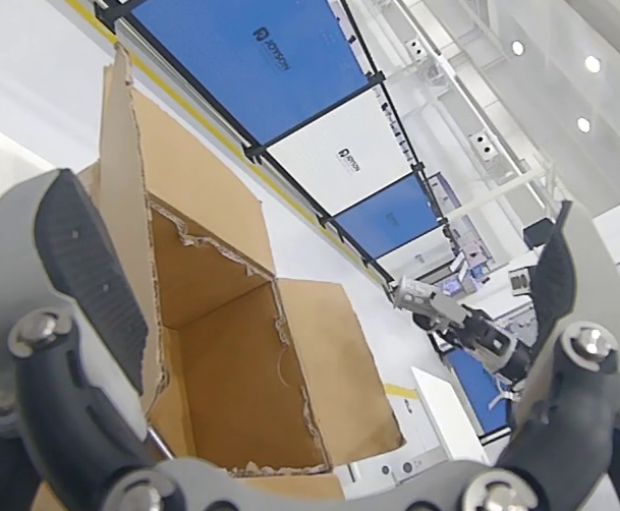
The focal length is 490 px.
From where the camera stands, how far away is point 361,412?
63.3 cm

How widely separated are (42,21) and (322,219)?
3.074 m

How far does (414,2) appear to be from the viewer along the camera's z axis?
7.314 meters

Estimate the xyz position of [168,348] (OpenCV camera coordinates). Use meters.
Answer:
(-0.179, 0.117, 0.641)

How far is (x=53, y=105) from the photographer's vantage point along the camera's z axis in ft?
5.606

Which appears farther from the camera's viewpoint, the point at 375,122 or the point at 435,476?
the point at 375,122

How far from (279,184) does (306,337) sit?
11.155 feet

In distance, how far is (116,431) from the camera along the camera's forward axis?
0.260 ft

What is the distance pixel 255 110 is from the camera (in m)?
3.224

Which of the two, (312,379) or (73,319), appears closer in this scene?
(73,319)

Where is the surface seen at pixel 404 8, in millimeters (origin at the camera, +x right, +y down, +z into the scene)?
(1485, -3844, 7087)

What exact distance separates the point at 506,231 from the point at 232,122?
5060 millimetres

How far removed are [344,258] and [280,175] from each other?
134.9cm

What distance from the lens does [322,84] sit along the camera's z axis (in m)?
3.222

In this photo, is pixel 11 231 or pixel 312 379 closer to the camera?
pixel 11 231

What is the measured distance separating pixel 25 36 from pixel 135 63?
29.59 inches

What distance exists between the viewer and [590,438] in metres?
0.072

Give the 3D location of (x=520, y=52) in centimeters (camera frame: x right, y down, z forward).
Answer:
(324.0, -309.5, 698.4)

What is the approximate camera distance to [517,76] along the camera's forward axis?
7225 mm

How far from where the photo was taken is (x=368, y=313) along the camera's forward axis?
4711 mm

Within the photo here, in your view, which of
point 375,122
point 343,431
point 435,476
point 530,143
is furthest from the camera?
point 530,143

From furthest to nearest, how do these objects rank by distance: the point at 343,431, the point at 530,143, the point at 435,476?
the point at 530,143 > the point at 343,431 > the point at 435,476

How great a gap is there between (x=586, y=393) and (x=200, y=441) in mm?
605
